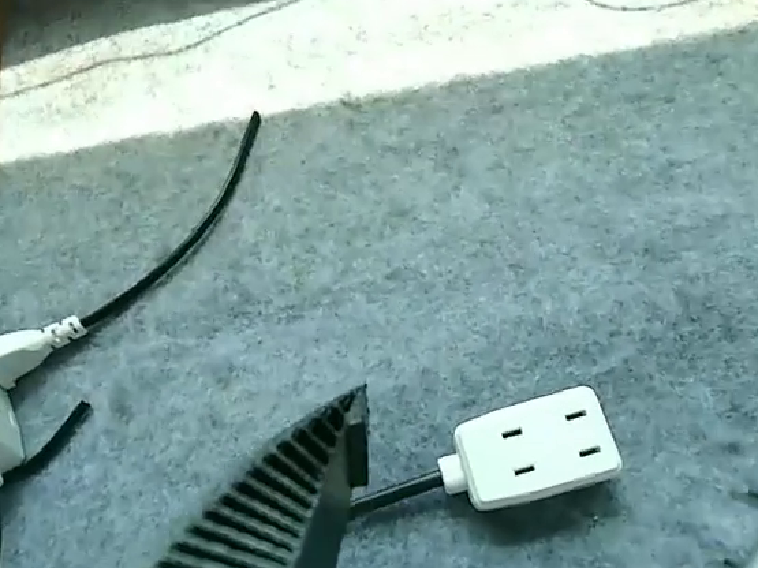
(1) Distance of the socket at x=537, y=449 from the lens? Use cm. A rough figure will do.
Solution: Maybe 20 centimetres.
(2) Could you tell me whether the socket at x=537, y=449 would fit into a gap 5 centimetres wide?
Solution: yes
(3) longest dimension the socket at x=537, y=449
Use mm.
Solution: Probably 58 millimetres.
